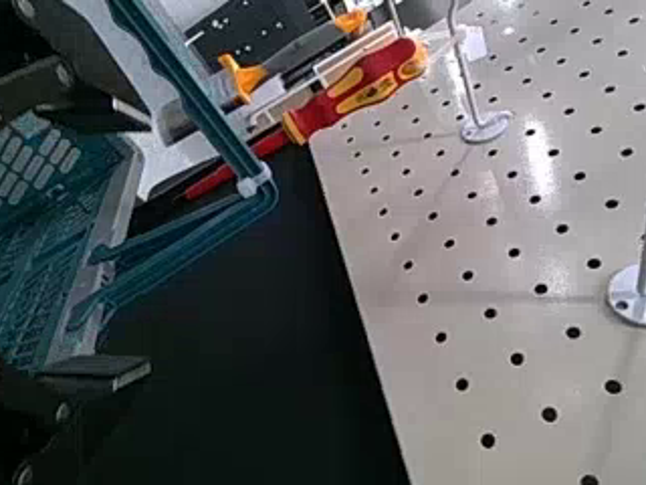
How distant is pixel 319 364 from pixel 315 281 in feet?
0.231

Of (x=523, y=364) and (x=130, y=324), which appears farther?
(x=130, y=324)

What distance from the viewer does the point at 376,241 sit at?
30.3cm

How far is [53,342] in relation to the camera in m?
0.218

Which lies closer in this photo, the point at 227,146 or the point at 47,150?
the point at 227,146

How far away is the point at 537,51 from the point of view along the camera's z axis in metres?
0.350

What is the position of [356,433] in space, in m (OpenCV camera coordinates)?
(0.019, 0.107, 0.241)

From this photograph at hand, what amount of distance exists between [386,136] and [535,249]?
0.185m

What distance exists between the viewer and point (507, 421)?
189 millimetres

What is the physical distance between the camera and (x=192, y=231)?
0.234 metres

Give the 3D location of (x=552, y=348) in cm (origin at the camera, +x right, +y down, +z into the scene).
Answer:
(10.8, 5.0, 19.9)

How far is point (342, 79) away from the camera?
0.282 m

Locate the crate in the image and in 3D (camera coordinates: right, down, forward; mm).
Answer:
[37,223], at (-222, -15, 350)

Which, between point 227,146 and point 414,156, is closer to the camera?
point 227,146

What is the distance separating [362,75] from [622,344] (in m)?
0.205

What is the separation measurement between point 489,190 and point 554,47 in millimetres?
159

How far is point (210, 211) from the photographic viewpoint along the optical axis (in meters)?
0.226

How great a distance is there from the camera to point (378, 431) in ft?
0.773
